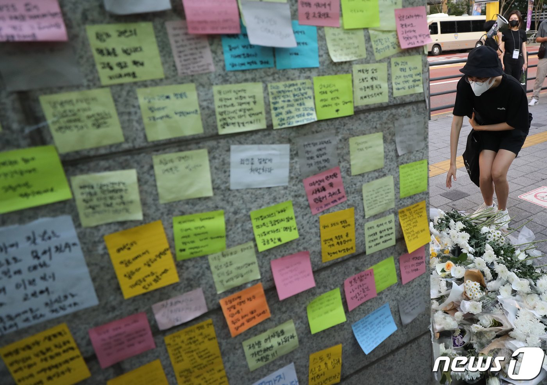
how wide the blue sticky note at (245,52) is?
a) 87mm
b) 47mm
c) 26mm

a

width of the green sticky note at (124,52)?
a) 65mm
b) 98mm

b

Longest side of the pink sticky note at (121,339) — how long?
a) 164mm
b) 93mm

b

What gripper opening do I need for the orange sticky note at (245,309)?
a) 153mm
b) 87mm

b

